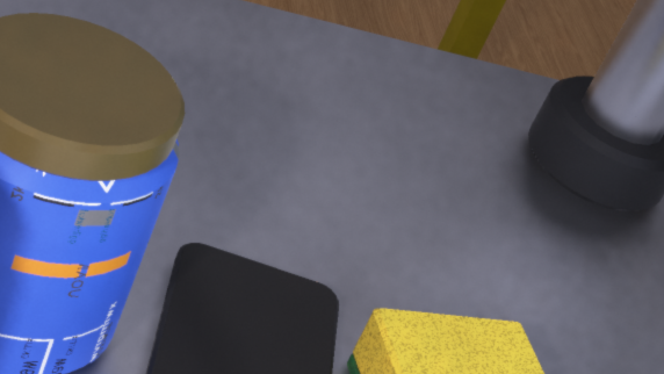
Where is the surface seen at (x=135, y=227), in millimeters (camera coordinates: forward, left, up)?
(511, 67, -14)

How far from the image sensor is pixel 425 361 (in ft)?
1.900

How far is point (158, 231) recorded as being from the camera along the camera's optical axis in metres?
0.637

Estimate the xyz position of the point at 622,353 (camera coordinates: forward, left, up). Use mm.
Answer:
(689, -135, -77)

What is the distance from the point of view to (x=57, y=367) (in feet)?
1.760

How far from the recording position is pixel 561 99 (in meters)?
0.788

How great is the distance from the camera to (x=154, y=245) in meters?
0.629

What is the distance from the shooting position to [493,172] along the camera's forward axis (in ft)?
2.542

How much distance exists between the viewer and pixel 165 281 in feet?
2.011

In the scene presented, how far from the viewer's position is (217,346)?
581 mm

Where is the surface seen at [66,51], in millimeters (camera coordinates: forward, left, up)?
(516, 92, 47)

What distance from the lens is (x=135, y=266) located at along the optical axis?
0.535 meters
